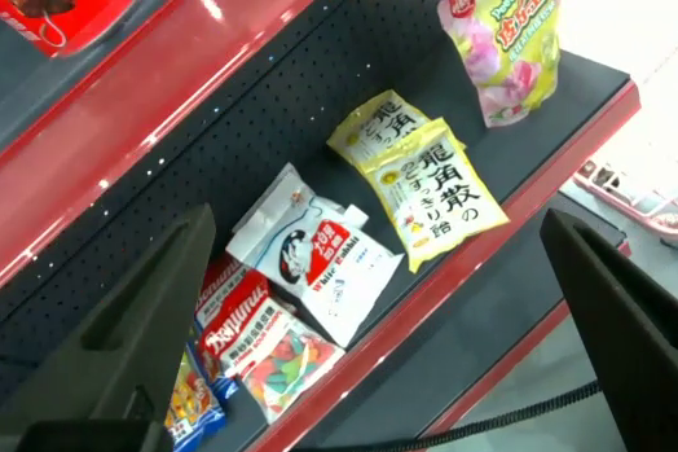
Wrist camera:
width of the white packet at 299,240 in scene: 121 mm.
